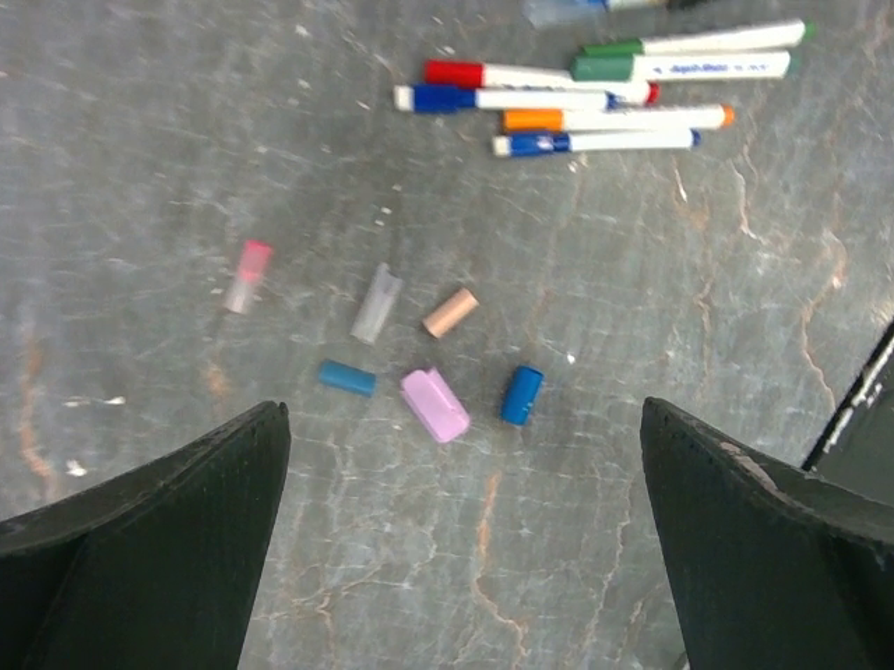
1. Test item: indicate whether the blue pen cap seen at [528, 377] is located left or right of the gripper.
Looks like right.
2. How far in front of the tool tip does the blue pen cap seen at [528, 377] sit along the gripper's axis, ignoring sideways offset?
The blue pen cap seen at [528, 377] is 11.4 centimeters ahead.
